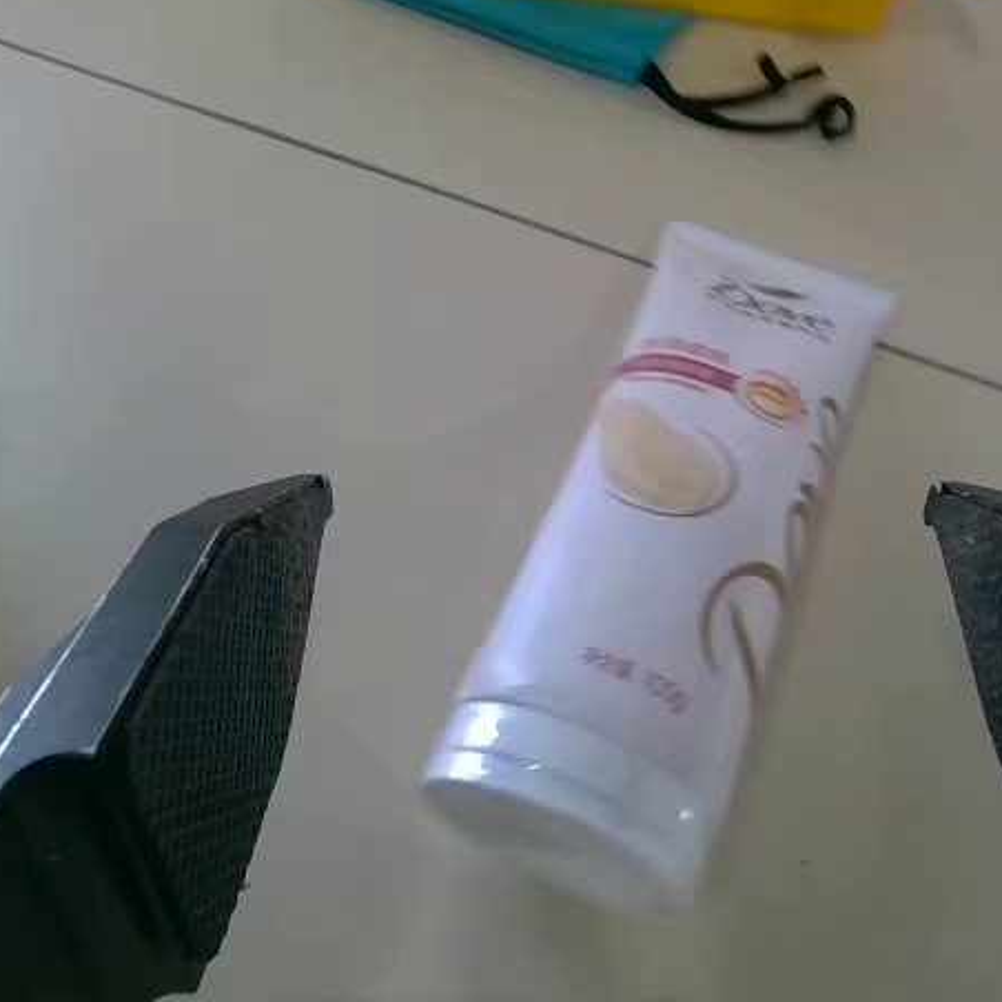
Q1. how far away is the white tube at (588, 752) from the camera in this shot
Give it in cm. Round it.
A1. 12 cm

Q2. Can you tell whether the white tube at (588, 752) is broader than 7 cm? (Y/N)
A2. N

